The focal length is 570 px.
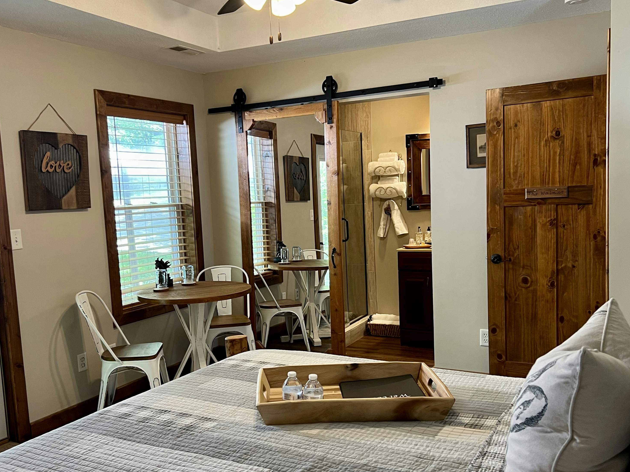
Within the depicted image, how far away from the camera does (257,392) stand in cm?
180

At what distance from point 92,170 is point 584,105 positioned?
320 centimetres

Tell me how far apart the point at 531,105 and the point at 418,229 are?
7.31ft

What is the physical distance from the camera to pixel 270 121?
477 centimetres

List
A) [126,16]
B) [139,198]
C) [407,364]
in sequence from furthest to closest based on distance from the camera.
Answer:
[139,198] → [126,16] → [407,364]

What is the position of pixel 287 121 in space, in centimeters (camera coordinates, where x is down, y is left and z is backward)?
(-95, 23, -471)

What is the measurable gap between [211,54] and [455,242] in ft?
7.55

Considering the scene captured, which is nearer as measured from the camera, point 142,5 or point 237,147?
point 142,5

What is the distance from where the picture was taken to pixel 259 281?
16.1 ft

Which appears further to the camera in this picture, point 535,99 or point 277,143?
point 277,143

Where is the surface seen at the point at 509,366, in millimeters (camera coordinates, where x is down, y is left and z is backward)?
(871, -1292, -3771)

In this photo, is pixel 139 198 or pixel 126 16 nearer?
pixel 126 16

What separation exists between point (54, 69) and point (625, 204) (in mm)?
3410

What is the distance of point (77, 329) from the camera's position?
12.2 ft

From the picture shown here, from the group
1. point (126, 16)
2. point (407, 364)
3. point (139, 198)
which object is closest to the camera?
point (407, 364)

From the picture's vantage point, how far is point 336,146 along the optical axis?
448 centimetres

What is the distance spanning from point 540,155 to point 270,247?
228 centimetres

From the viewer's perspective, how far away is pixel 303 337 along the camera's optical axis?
4.76 metres

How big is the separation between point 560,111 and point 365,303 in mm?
2370

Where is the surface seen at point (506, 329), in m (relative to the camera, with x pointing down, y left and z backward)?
(0.62, -1.27, -3.76)

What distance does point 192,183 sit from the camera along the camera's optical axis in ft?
15.7

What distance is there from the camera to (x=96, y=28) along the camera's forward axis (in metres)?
3.49

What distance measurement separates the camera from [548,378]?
3.46 ft
